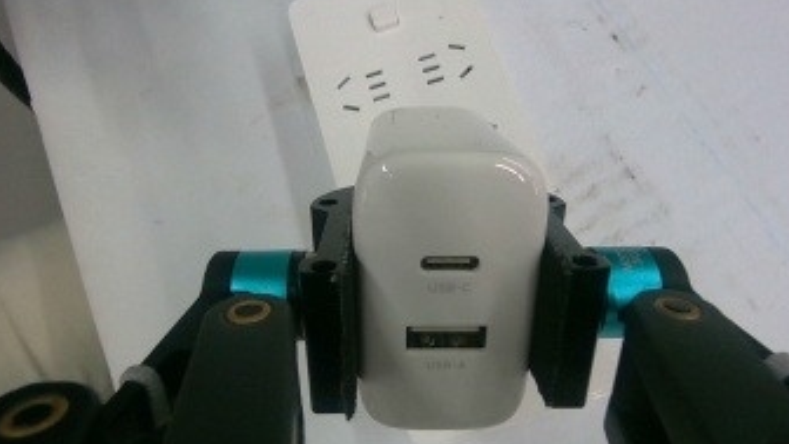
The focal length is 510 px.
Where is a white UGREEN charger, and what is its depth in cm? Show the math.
Pixel: (449, 224)
Opposite edges: (360, 268), (536, 268)
Size in pixels = 536 - 360 = 176 px
Physical size ≈ 3.2 cm
Distance from the camera = focal length · physical size / size in pixels = 510 · 3.2 / 176 = 9.3 cm
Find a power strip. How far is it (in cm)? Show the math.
Pixel: (393, 38)
Opposite edges: (316, 106), (497, 54)
Size in pixels = √((497 - 316)² + (106 - 54)²) = 188 px
Physical size ≈ 8.4 cm
Distance from the camera = focal length · physical size / size in pixels = 510 · 8.4 / 188 = 22.8 cm
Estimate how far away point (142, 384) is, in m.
0.07
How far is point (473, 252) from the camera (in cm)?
8.9
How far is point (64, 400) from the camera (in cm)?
5.6
